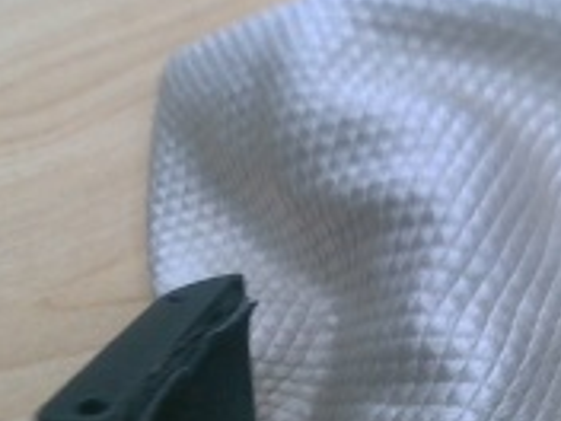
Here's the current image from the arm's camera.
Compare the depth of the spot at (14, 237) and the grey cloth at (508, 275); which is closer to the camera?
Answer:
The grey cloth at (508, 275)
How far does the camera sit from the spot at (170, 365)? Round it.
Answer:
About 3in
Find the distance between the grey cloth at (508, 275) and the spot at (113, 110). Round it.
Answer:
About 4in
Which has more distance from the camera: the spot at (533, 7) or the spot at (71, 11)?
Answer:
The spot at (71, 11)
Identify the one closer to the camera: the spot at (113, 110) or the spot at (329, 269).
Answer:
The spot at (329, 269)
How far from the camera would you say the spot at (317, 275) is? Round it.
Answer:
About 4in
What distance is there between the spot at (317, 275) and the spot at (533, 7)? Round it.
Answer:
About 2in
